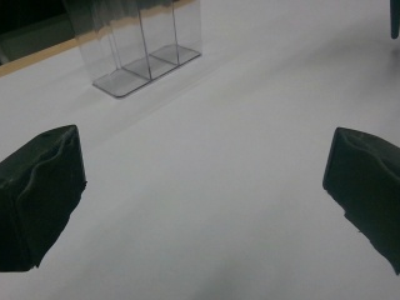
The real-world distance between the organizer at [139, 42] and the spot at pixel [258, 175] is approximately 6.7 inches.
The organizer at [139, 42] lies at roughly 10.2 inches from the camera.
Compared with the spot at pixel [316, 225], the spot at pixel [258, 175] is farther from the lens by 1.2 inches.
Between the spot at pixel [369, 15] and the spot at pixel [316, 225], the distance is 15.3 inches.
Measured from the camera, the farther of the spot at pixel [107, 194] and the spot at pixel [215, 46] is the spot at pixel [215, 46].
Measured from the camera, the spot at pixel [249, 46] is 13.7 inches away.
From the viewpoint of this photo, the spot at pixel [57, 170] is 2.9 inches away.
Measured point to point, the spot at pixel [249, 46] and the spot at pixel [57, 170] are 12.7 inches apart.
